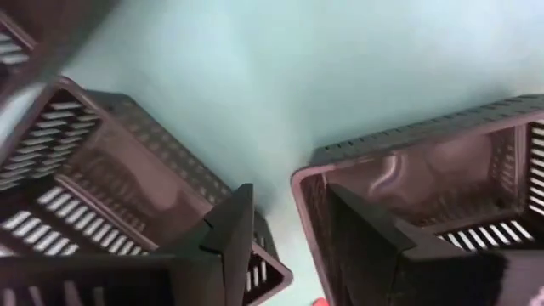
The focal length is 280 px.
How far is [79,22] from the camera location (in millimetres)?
162

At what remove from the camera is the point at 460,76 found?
161 millimetres

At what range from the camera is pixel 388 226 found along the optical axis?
73 mm

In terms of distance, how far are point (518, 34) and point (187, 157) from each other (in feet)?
0.667

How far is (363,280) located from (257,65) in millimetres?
129

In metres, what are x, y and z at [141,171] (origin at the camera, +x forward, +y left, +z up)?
(0.196, 0.093, -0.014)

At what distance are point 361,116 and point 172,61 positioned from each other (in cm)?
12.1

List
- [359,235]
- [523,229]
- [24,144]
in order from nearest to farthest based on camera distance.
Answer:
[359,235]
[24,144]
[523,229]

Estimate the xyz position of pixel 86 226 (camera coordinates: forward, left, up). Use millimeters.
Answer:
(194, 131, -53)

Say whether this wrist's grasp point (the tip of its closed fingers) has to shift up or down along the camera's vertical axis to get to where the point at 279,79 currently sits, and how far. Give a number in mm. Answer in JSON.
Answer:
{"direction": "up", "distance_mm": 62}

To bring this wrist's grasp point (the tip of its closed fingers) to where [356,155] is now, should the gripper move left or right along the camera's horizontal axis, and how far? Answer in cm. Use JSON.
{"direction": "right", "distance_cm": 3.2}

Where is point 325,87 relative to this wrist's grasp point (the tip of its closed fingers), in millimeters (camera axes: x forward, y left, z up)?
(59, -22, 57)

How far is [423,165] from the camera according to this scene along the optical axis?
0.597 ft

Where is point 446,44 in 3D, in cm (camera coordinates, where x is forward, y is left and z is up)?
(15.5, -9.8, 6.0)

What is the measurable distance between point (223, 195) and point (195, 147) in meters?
0.038

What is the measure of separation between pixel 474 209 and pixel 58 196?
0.948 feet

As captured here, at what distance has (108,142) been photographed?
0.621 ft

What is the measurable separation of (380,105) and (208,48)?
4.30 inches

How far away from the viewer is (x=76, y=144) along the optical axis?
0.184 m

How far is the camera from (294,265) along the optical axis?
21.8 cm

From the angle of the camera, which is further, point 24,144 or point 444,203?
point 444,203

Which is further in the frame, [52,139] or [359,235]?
[52,139]

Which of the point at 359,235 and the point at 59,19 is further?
the point at 59,19

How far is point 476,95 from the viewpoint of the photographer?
0.164m

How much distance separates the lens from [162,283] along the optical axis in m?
0.035

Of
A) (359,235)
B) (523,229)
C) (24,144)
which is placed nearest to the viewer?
(359,235)

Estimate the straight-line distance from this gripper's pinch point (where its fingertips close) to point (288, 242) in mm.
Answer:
113
